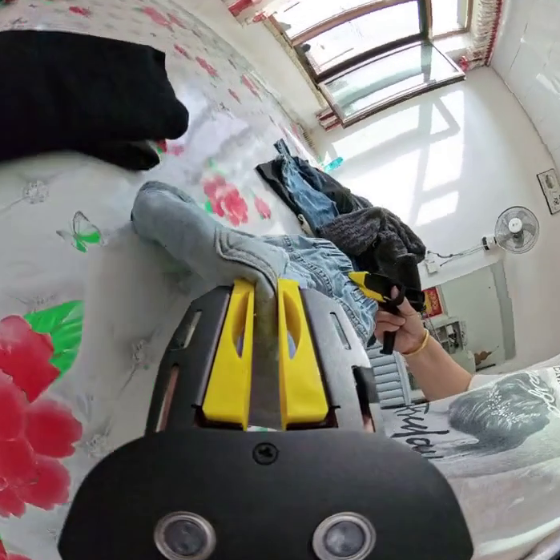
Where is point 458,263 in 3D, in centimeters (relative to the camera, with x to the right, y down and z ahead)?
(192.6, -16.9, 197.9)

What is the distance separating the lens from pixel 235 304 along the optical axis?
3.95 inches

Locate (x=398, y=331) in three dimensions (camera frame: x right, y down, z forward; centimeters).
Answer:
(20.4, 8.7, 35.1)

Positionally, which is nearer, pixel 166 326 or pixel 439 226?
pixel 166 326

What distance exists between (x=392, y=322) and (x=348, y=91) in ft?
8.591

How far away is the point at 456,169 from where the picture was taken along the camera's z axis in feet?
5.555

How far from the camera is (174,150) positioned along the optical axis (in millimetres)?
339

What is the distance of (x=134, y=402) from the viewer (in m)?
0.153

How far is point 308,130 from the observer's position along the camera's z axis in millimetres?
2172

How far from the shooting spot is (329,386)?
6.9cm

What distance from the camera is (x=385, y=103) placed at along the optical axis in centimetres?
174.7

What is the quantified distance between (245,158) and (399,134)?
2.148m

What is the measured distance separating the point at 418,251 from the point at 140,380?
1123mm

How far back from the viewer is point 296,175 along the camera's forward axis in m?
0.872

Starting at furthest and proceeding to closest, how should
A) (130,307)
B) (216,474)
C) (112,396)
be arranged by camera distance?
(130,307) > (112,396) > (216,474)

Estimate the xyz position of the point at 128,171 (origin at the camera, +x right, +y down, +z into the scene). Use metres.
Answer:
(-0.204, -0.149, 0.242)

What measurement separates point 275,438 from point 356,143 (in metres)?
2.627

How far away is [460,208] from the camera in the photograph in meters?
1.795

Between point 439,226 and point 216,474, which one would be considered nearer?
point 216,474

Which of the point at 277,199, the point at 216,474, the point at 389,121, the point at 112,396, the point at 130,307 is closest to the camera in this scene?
the point at 216,474

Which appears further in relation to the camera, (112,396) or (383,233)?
(383,233)

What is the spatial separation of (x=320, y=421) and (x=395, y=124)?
8.814ft

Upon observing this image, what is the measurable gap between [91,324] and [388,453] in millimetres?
226
